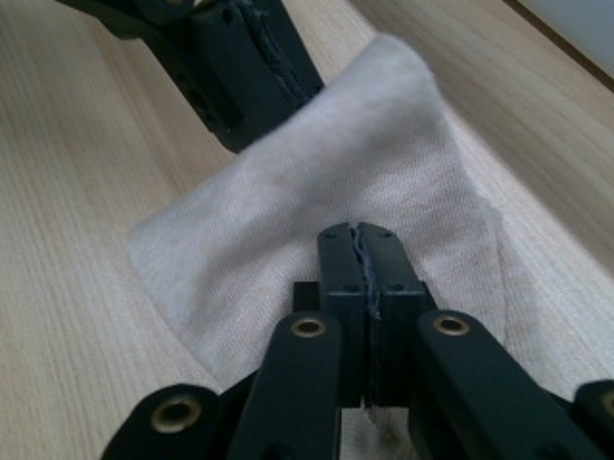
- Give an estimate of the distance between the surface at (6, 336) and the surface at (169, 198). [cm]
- ~6.3 centimetres
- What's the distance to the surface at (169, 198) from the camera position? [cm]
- ~13.8 centimetres
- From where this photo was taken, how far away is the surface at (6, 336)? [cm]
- ~12.8 centimetres
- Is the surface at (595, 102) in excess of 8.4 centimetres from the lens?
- Yes
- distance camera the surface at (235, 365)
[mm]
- ~97 millimetres
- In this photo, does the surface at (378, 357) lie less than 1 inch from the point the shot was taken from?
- No
